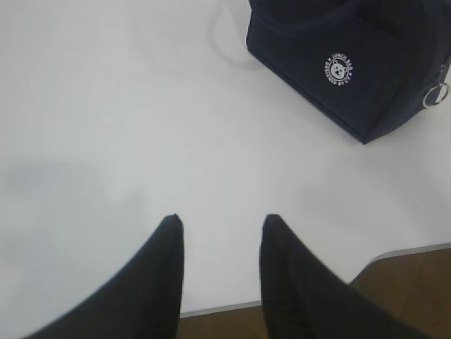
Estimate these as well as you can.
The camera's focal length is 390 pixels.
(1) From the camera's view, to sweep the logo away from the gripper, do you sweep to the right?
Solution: Yes
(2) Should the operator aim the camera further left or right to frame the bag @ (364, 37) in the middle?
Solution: Right
